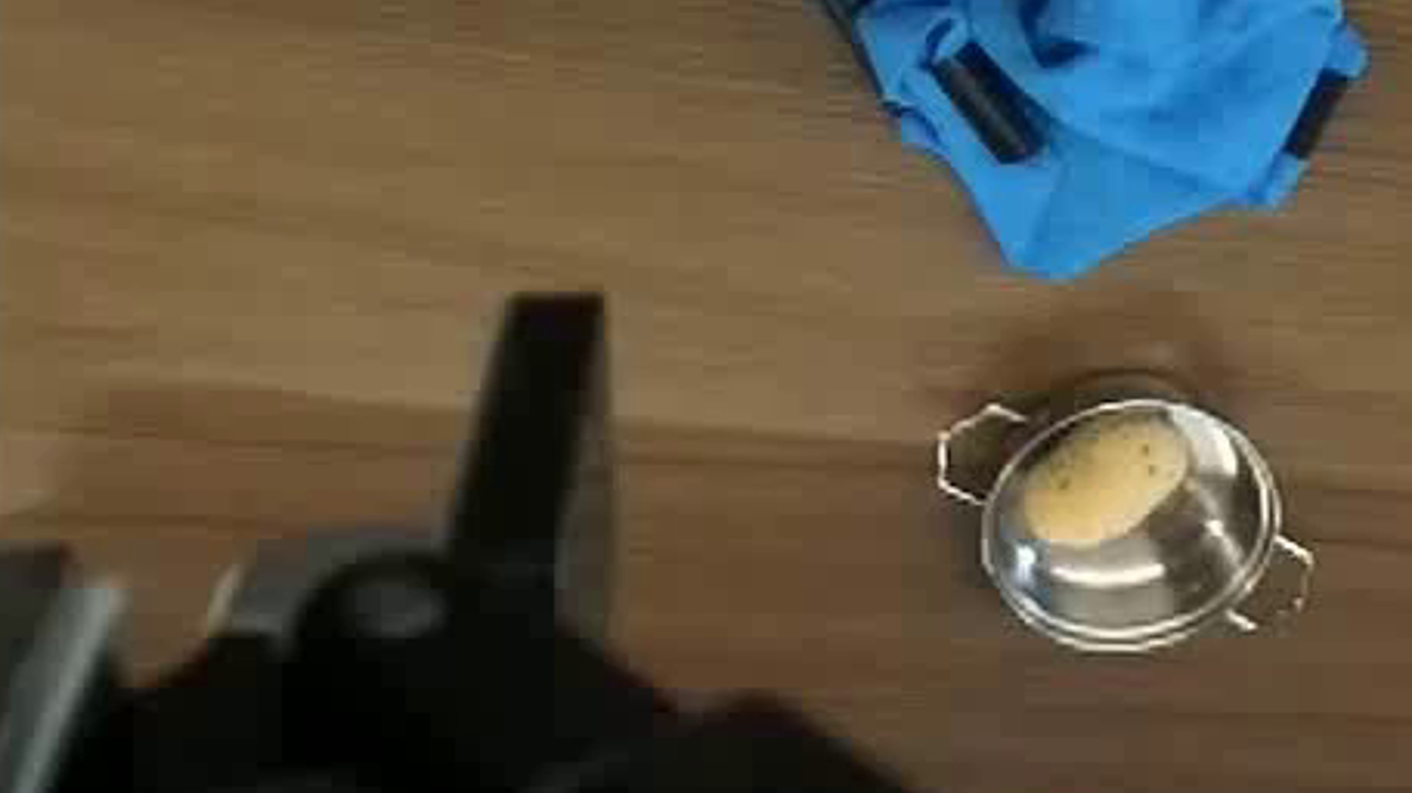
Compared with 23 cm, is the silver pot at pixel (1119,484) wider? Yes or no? no
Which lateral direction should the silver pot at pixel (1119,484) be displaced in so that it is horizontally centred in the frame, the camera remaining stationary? left
